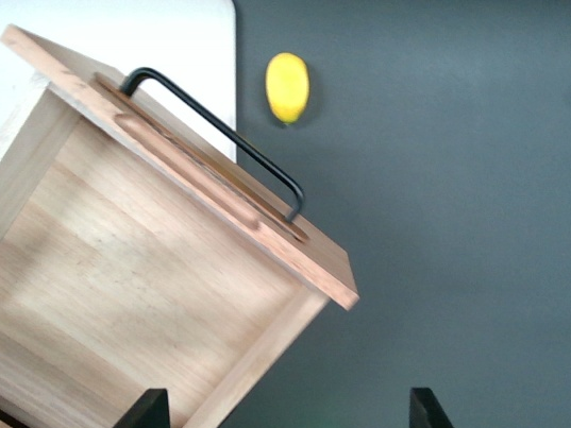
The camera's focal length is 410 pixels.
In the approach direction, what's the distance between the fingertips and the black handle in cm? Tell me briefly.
Still 17.9 centimeters.
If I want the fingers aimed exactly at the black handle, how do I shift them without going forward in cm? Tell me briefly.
Move 12.1 centimeters to the left and 17.1 centimeters up.
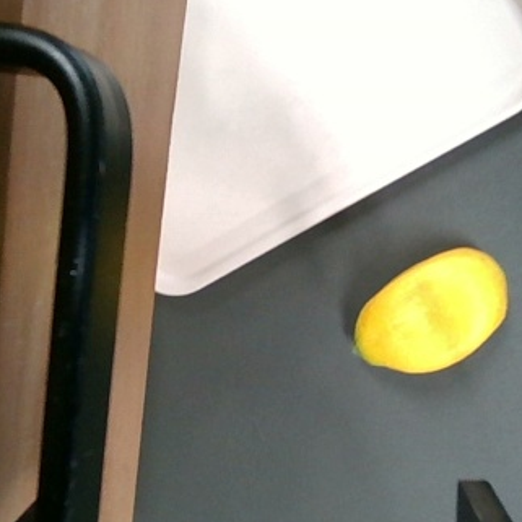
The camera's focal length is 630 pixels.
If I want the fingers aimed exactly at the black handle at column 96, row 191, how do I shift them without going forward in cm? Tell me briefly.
Move 2.5 centimeters to the left and 7.4 centimeters up.
